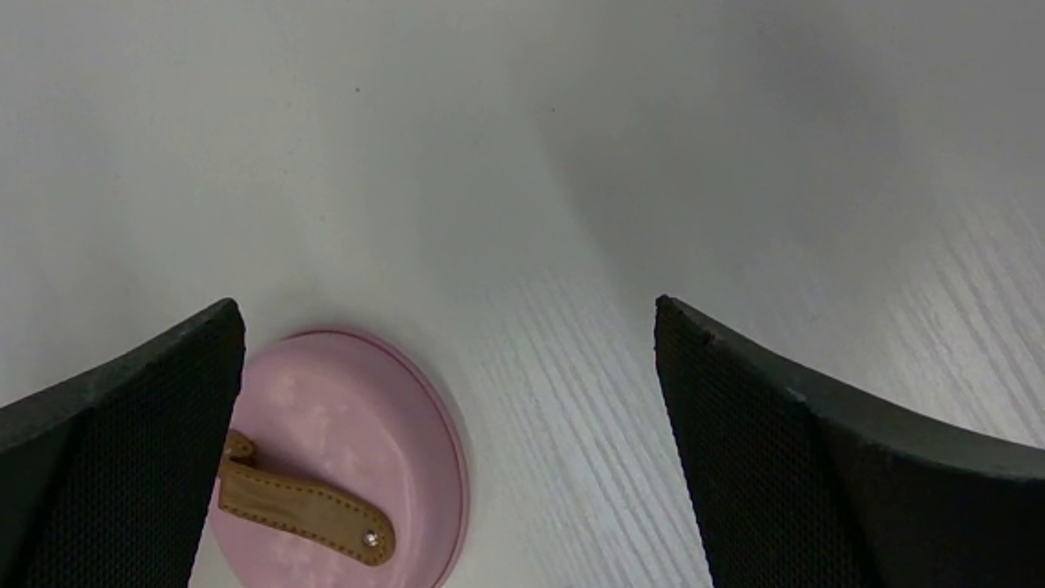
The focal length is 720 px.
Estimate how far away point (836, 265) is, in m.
0.19
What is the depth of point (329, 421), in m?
0.24
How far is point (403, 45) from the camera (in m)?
0.26
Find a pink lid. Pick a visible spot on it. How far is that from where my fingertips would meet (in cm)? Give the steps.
Where the fingertips would meet: at (444, 317), depth ≈ 14.9 cm
Pink lid: at (337, 412), depth ≈ 24.1 cm
Forward = object depth - fingertip depth = 24.1 - 14.9 = 9.2 cm
Right of the fingertips ≈ -3.7 cm
Down from the fingertips ≈ 4.5 cm
Straight-line distance = √(forward² + right² + down²) = √(9.2² + (-3.7)² + 4.5²) = 10.9 cm
